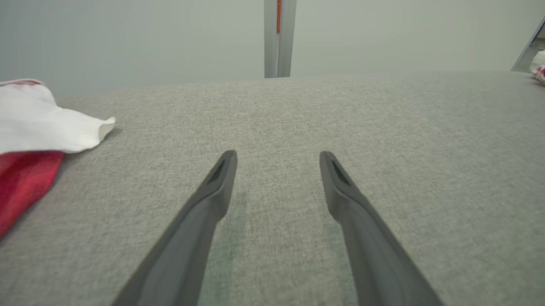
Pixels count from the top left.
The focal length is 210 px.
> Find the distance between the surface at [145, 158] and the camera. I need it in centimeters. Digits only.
14.0
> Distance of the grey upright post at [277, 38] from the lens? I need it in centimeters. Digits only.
54.6
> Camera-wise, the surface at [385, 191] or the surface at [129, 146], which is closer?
surface at [385, 191]
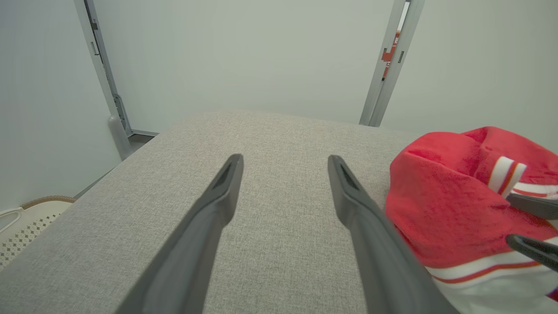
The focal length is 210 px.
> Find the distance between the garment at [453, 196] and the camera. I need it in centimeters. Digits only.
16.3
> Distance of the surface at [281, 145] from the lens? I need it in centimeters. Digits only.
35.3
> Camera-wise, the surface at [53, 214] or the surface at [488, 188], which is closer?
surface at [488, 188]
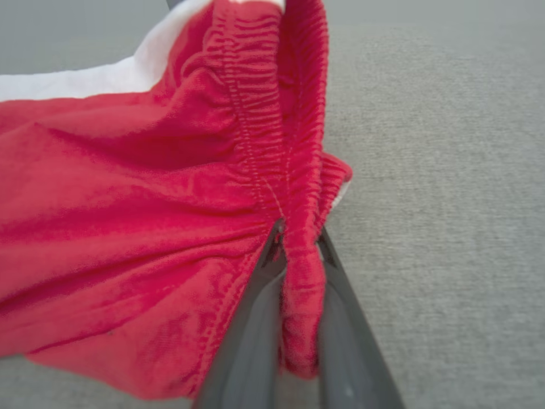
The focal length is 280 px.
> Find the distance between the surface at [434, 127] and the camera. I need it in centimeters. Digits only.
14.1
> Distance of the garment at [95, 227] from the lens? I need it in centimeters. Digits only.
11.9
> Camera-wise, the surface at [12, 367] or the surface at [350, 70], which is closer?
surface at [12, 367]
